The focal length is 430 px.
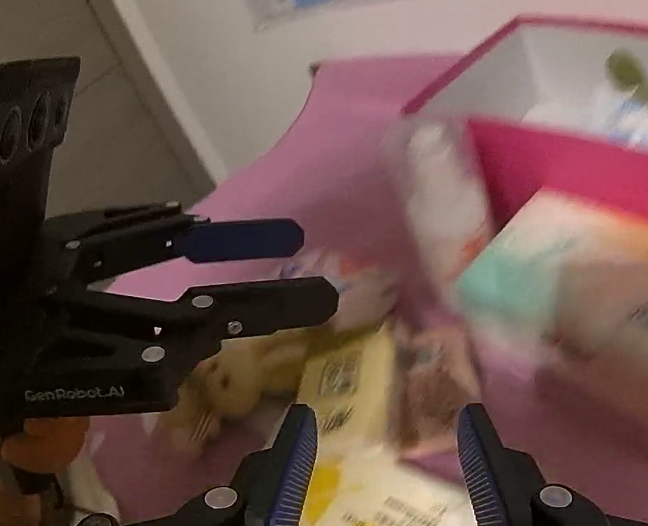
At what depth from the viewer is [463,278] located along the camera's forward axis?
0.664 ft

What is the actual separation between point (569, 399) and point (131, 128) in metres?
1.45

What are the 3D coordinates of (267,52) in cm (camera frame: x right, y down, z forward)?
(-12.3, -41.4, 78.2)

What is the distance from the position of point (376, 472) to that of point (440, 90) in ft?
0.85

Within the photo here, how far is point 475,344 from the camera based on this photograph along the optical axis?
0.747ft

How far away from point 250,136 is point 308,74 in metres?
0.44

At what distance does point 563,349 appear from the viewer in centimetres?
16.6

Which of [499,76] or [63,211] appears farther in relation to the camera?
[63,211]

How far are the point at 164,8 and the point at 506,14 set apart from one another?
1.01 meters

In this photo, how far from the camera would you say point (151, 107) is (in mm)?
1310

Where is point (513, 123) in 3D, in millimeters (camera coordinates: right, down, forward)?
(100, -78, 212)

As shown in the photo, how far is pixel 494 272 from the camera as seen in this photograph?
0.19 meters

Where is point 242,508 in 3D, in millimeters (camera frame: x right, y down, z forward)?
(-17, 46, 73)

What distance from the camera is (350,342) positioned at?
223 millimetres

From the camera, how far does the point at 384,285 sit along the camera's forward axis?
263 mm

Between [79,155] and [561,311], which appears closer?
[561,311]

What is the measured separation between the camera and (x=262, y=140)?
42.83 inches

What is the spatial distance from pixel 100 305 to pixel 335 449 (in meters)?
0.12

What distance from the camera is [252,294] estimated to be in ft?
0.47

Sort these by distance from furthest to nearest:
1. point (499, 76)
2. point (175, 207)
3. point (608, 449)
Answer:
point (499, 76), point (175, 207), point (608, 449)

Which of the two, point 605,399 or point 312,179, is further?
point 312,179

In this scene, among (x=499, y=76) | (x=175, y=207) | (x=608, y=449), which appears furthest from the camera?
(x=499, y=76)

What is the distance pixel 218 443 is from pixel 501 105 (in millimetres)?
347
